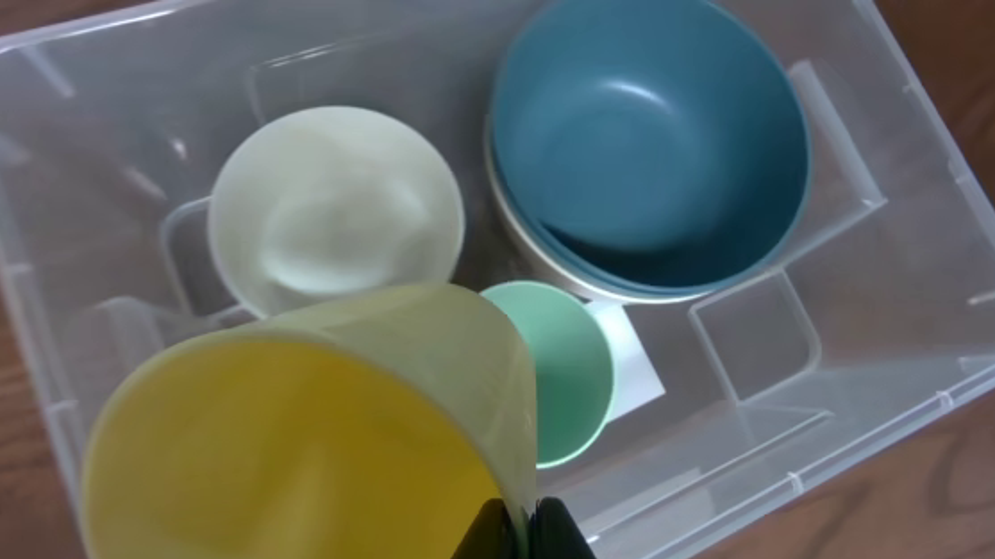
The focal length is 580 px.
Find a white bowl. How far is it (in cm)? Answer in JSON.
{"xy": [338, 202], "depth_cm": 32.5}
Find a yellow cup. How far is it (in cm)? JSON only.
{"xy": [311, 440], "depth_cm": 15.0}
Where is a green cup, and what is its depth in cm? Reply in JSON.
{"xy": [561, 331], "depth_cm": 27.2}
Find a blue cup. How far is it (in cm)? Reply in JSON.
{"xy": [652, 133], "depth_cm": 35.8}
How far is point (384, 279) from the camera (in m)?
0.32
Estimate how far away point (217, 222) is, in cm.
27.1
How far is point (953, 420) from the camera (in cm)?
39.6
